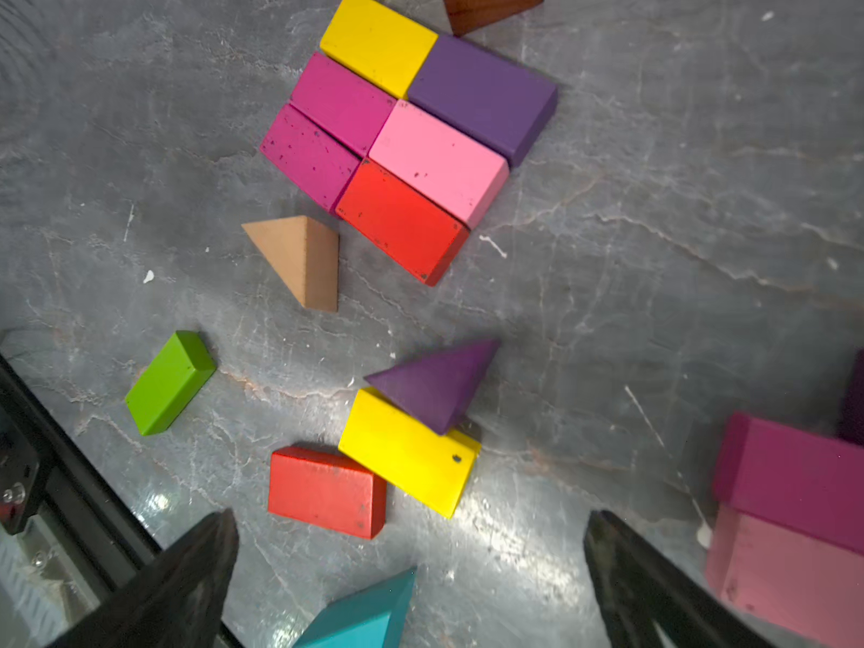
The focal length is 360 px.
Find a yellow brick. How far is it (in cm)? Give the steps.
Position in the image: (391, 444)
Edge pixels: (347, 422), (466, 481)
Span in the image = sqrt((466 - 347)^2 + (481 - 422)^2) = 133 px
Physical span: about 6.0 cm
Depth = focal length * physical span / span in the image = 360 * 6.0 / 133 = 16.2 cm
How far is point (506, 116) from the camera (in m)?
0.15
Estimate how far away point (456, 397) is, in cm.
13.9
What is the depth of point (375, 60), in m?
0.18
